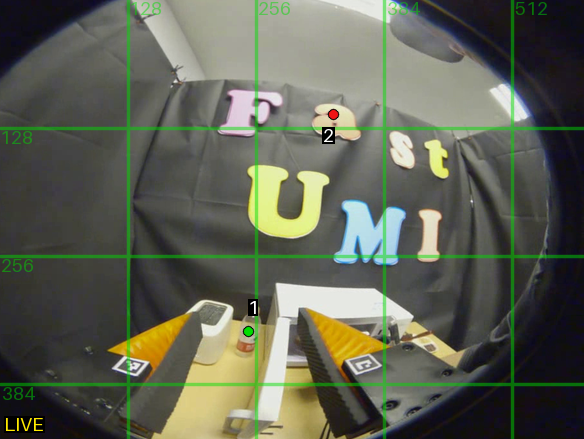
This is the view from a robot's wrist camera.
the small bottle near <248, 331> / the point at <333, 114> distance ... 119 cm
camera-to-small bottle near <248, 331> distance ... 55 cm
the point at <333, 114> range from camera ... 99 cm
